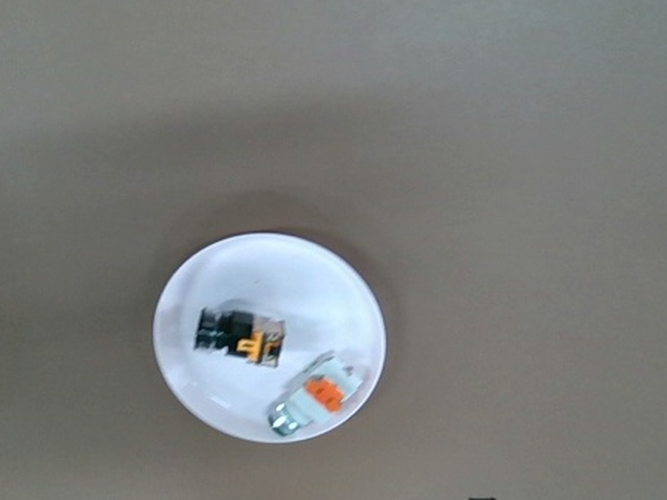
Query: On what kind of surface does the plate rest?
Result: A flat, greyish-brown surface
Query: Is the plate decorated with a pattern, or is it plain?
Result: It is plain
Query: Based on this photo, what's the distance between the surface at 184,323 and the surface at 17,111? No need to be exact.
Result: 20 cm.
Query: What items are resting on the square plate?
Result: The plate is round, not square; it holds two small components.
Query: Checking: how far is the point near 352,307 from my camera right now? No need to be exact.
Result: 48 cm.
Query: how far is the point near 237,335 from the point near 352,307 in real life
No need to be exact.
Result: 9 cm.
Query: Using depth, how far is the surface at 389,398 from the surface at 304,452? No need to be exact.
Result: 9 cm.
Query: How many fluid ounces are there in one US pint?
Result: 16 US fluid ounces
